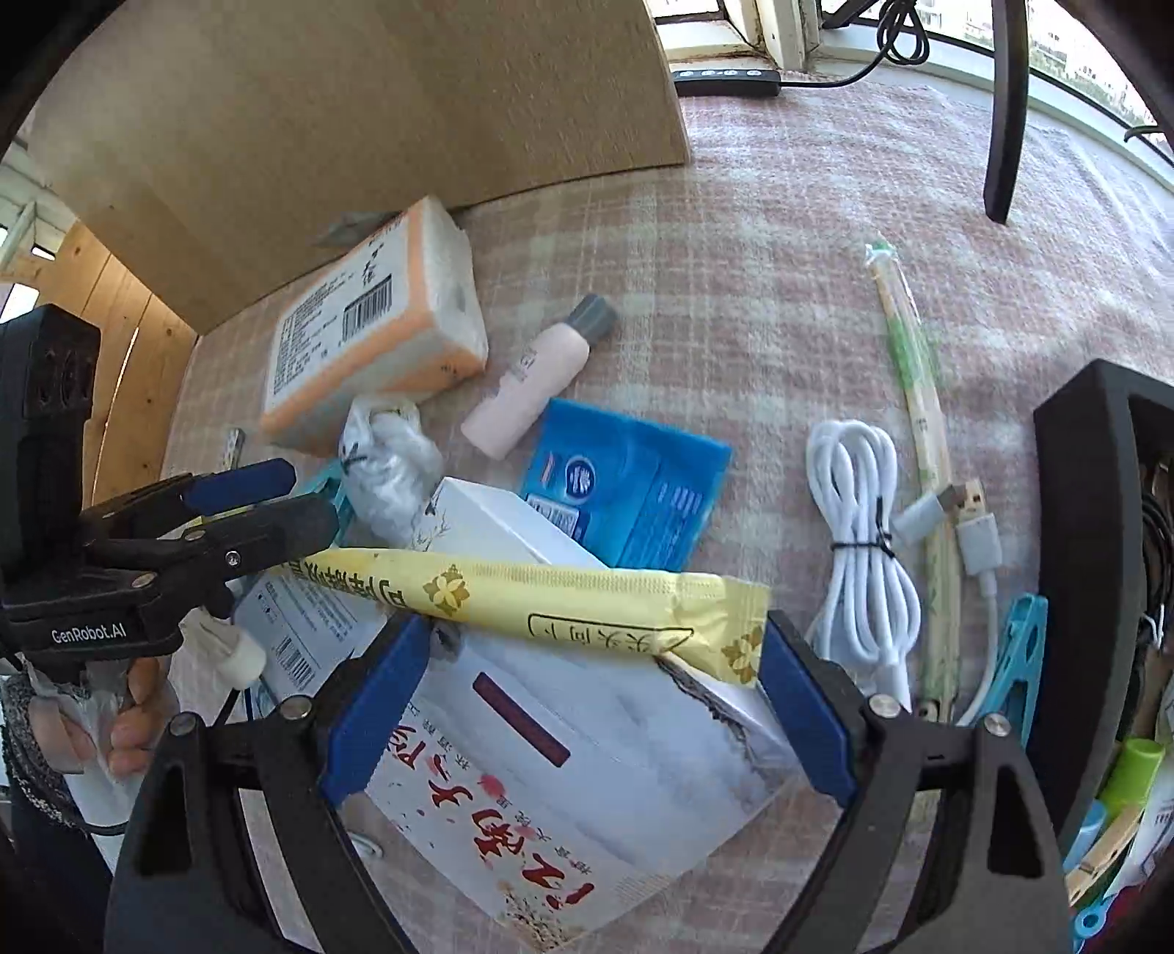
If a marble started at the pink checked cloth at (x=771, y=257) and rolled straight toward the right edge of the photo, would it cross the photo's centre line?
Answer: no
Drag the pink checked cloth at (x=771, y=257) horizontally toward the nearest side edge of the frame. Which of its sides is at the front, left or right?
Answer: right
